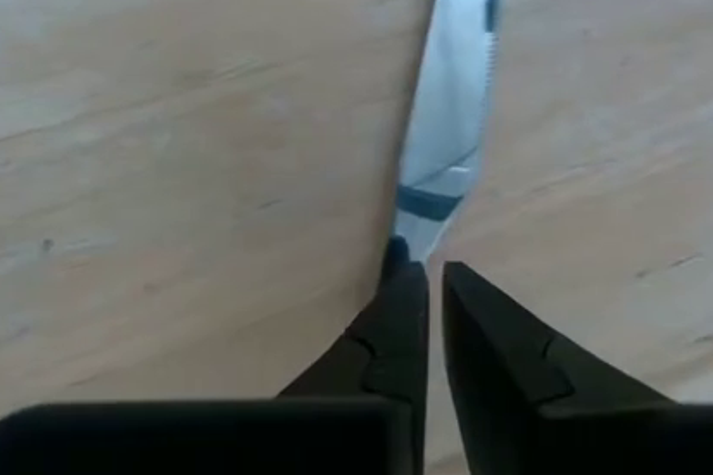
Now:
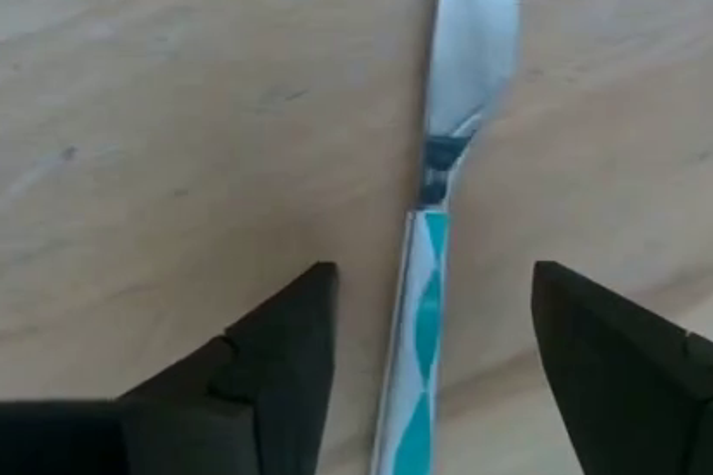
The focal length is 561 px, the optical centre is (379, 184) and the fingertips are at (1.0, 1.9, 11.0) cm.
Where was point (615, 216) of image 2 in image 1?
[561, 323]
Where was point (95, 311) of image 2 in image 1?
[61, 396]
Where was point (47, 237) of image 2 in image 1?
[17, 323]
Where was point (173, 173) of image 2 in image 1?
[146, 270]
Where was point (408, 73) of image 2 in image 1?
[376, 190]
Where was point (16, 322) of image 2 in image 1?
out of view
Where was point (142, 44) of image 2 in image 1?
[130, 148]
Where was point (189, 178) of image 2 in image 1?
[160, 275]
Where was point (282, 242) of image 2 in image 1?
[247, 338]
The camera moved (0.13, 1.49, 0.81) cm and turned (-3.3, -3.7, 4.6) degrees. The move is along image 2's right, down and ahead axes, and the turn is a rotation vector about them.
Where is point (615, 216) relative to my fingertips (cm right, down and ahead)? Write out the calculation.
In image 1: (561, 323)
Lens distortion: small
Corrected for the turn = (561, 323) rotated by (3.3, 3.7, -4.6) degrees = (609, 275)
Parallax in y = 275 - 216 = 59 px
Pixels from centre = 275 - 184 = 91 px
Depth = (focal length × move down - pixels from centre × move ahead) / parallax = (561 × 1.49 - 91 × 0.81) / 59 = (835.89 - 73.71) / 59 = 762.18 / 59 = 12.9 cm
Right of the camera = (x - centre x) × depth / focal length = (615 - 379) × 12.9 / 561 = 5.4 cm
Down from the camera = (y - centre y) × depth / focal length = (216 - 184) × 12.9 / 561 = 0.7 cm
Offset = (right, down, depth) - fingertips = (5.4, 0.7, 12.9) - (1.0, 1.9, 11.0) = (4.4, -1.2, 1.9) cm
Between the fingers? no
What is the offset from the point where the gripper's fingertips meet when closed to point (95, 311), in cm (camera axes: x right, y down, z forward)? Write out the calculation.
In image 1: (61, 396)
Lens distortion: small
Corrected for the turn = (61, 396) rotated by (3.3, 3.7, -4.6) degrees = (129, 376)
Parallax in y = 376 - 311 = 65 px
Pixels from centre = 376 - 184 = 192 px
Depth = (focal length × move down - pixels from centre × move ahead) / parallax = (561 × 1.49 - 192 × 0.81) / 65 = (835.89 - 155.52) / 65 = 680.37 / 65 = 10.5 cm
Right of the camera = (x - centre x) × depth / focal length = (95 - 379) × 10.5 / 561 = -5.3 cm
Down from the camera = (y - centre y) × depth / focal length = (311 - 184) × 10.5 / 561 = 2.4 cm
Offset = (right, down, depth) - fingertips = (-5.3, 2.4, 10.5) - (1.0, 1.9, 11.0) = (-6.3, 0.5, -0.5) cm
Between the fingers? no
